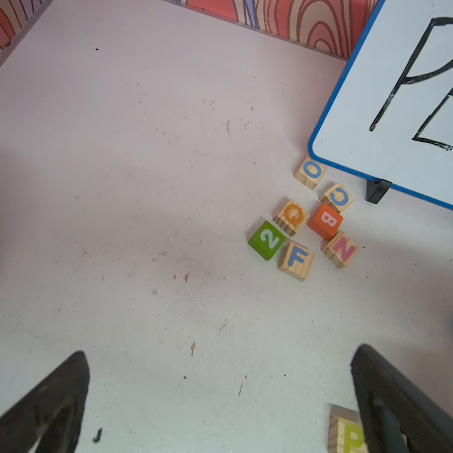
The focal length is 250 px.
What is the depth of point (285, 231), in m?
0.302
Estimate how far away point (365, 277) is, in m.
0.298
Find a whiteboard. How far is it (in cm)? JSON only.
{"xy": [447, 115], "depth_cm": 27.3}
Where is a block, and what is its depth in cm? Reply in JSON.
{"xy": [268, 239], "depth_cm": 28.1}
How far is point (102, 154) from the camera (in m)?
0.308
